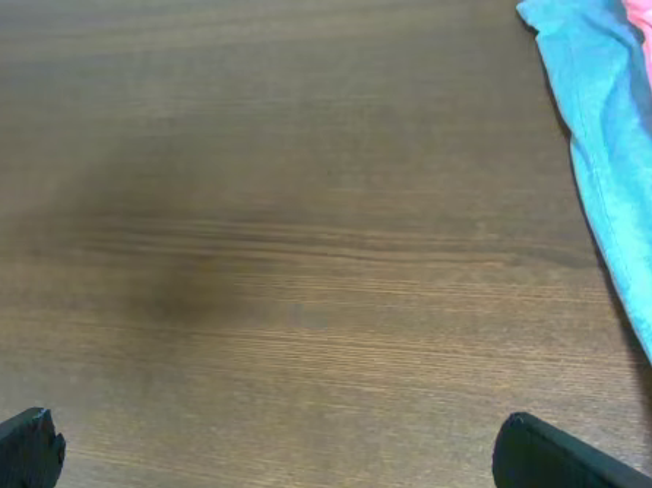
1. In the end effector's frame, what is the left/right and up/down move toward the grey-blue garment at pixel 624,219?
right by 26.0 centimetres, down by 4.7 centimetres
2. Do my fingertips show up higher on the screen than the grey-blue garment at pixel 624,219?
no
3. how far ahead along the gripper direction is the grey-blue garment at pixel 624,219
~26.5 centimetres
